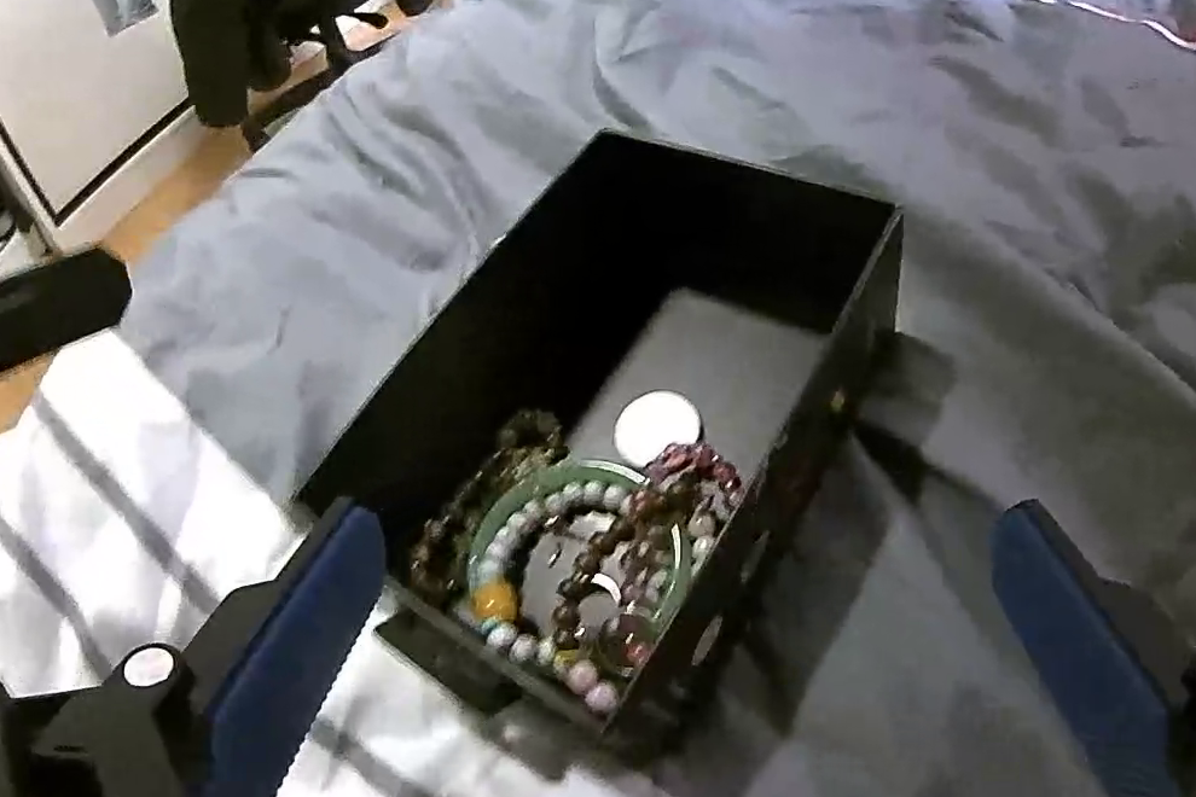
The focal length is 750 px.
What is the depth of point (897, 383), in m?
0.258
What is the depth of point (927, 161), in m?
0.320
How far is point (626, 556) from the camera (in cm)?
22.5
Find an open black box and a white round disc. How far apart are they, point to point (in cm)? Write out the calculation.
Open black box: pixel (475, 324), depth: about 24.2 cm
White round disc: pixel (656, 423), depth: about 26.3 cm
Offset in the image plane: about 6.9 cm
Depth offset = 26.3 - 24.2 = 2.1 cm
Distance = sqrt(offset in the image plane^2 + depth offset^2) = sqrt(6.9^2 + 2.1^2) = 7.2 cm
